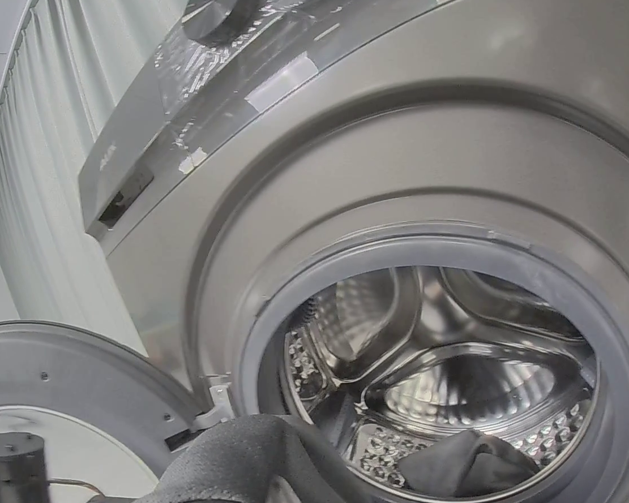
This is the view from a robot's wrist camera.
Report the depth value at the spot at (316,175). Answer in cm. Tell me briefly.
The spot at (316,175) sits about 18.2 centimetres away.
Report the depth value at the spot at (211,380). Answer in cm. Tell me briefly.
The spot at (211,380) sits about 27.2 centimetres away.
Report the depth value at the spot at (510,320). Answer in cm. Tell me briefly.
The spot at (510,320) sits about 39.3 centimetres away.
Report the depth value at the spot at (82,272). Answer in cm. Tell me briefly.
The spot at (82,272) sits about 128.3 centimetres away.
